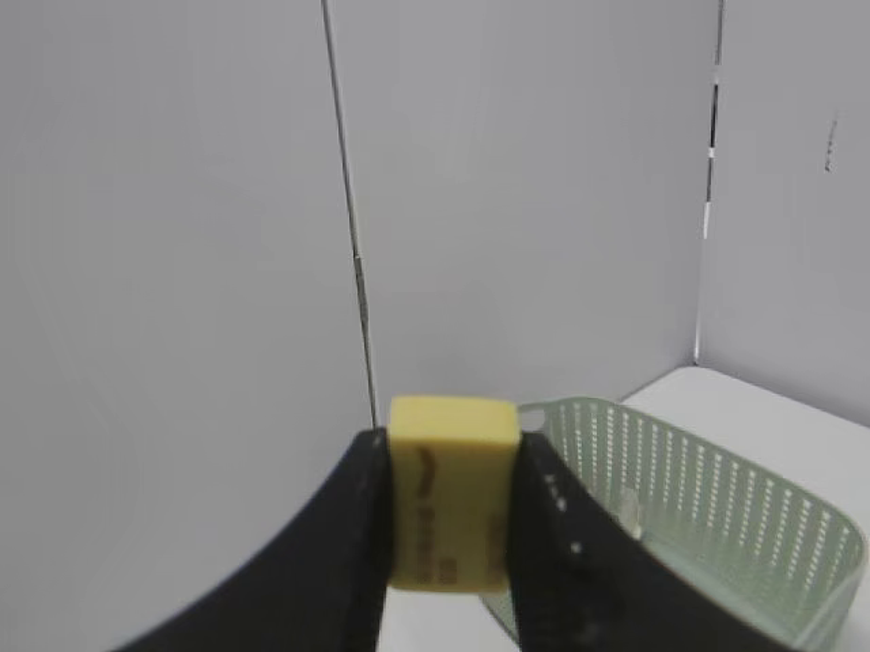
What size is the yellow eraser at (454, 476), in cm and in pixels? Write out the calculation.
Real span ≈ 3.3 cm
Edge pixels: (454, 398), (454, 591)
Span in the image = 591 - 398 = 193 px
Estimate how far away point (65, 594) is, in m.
0.348
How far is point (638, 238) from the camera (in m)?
0.581
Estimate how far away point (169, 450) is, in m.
0.362
